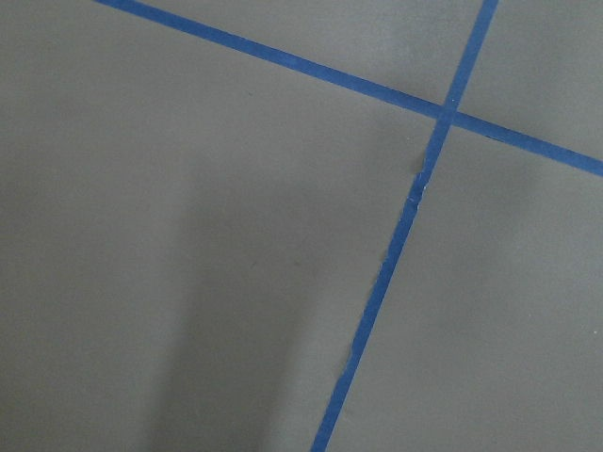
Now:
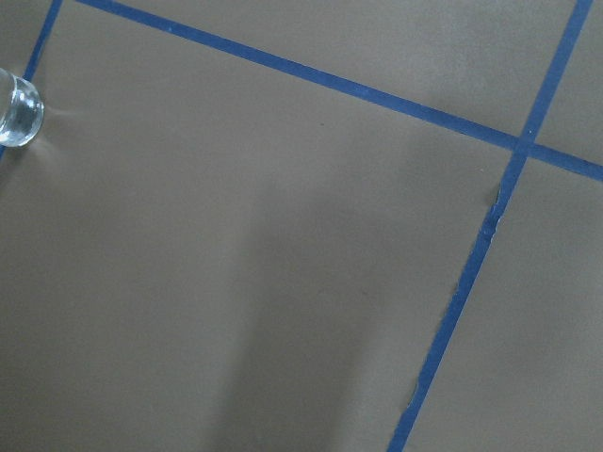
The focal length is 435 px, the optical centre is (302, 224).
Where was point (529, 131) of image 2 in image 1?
[452, 99]
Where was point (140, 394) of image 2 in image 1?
[72, 378]
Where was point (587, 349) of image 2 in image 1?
[508, 308]
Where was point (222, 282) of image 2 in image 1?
[153, 260]
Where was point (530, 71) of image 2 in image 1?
[452, 40]
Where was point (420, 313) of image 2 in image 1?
[352, 281]
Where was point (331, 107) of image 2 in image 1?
[258, 77]
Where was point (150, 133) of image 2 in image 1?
[70, 106]
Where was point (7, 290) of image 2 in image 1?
out of view
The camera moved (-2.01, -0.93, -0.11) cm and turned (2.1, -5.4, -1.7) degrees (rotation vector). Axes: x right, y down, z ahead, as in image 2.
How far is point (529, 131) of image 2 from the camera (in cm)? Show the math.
Match in image 1: (452, 99)
Lens distortion: small
With the camera's turn undone = (452, 99) rotated by (-2.1, 5.4, 1.7) degrees = (501, 117)
Shift in x = 501 - 529 = -28 px
Pixels from centre = 501 - 302 = 199 px
Depth = (focal length * move right - pixels from centre * move ahead) / shift = (435 * (-2.01) - 199 * (-0.11)) / (-28) = (-874.35 - (-21.89)) / (-28) = -852.46 / (-28) = 30.4 cm
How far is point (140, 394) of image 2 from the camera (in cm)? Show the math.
Match in image 1: (72, 378)
Lens distortion: small
With the camera's turn undone = (72, 378) rotated by (-2.1, 5.4, 1.7) degrees = (115, 383)
Shift in x = 115 - 140 = -25 px
Pixels from centre = 115 - 302 = -187 px
Depth = (focal length * move right - pixels from centre * move ahead) / shift = (435 * (-2.01) - (-187) * (-0.11)) / (-25) = (-874.35 - 20.57) / (-25) = -894.92 / (-25) = 35.8 cm
